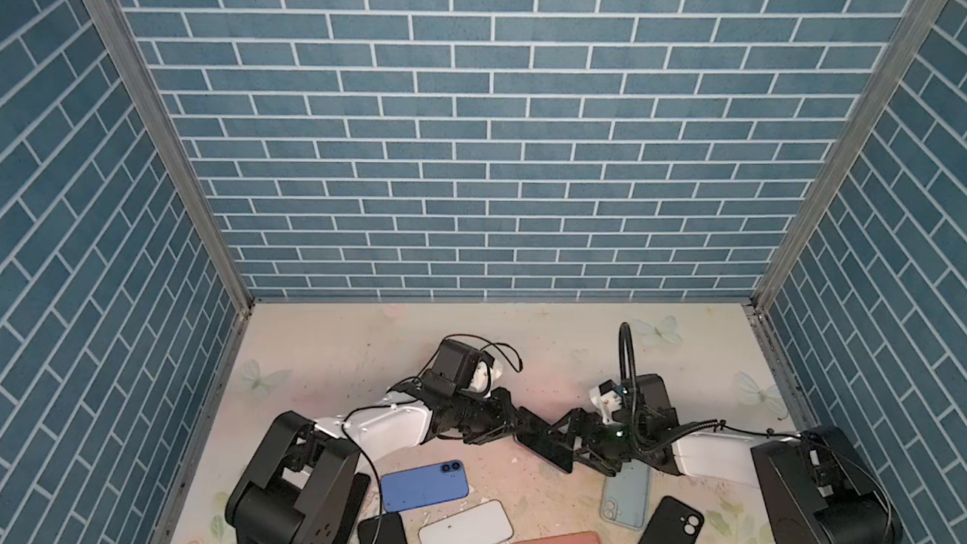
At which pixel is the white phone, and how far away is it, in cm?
(477, 527), 90.2 cm
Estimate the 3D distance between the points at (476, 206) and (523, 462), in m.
0.504
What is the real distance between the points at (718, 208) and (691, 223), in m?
0.058
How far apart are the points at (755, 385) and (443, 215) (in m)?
0.718
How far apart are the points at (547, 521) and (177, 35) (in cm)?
97.0
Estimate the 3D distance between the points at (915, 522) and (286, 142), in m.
1.209
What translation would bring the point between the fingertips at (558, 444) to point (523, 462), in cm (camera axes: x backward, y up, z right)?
-2.0, -3.5, -6.0
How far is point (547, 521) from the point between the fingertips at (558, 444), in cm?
13.3
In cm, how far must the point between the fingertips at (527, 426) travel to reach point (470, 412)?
14.5
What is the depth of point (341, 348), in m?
1.160
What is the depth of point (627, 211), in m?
1.092
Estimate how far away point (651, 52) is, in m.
0.856
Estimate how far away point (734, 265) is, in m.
1.202
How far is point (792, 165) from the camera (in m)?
1.020
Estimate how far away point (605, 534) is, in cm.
89.7
